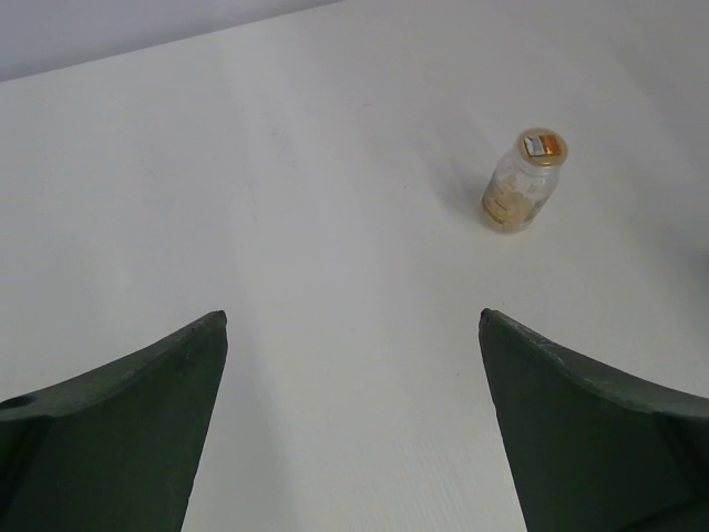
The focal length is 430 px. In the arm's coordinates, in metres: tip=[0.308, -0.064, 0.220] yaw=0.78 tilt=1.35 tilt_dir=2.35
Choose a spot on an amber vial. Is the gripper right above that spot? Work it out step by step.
Amber vial: pixel (525, 177)
Spot straight below the gripper: (362, 412)
Error right in the picture ~ 0.128 m
Error up in the picture ~ 0.159 m
Picture right, in the arm's axes = (cos(yaw), sin(yaw)) = (cos(0.78), sin(0.78)) = (0.711, 0.703)
Picture up, in the arm's axes = (-sin(yaw), cos(yaw)) = (-0.703, 0.711)
Move = error right * picture right + error up * picture up = 0.128 * (0.711, 0.703) + 0.159 * (-0.703, 0.711) = (-0.021, 0.203) m
Target = tip + move = (0.308, -0.064) + (-0.021, 0.203) = (0.287, 0.139) m
Distance to move = sqrt((-0.021)**2 + 0.203**2) = 0.204 m
Lined up (within 0.02 m)? 0.204 >= 0.02, so no
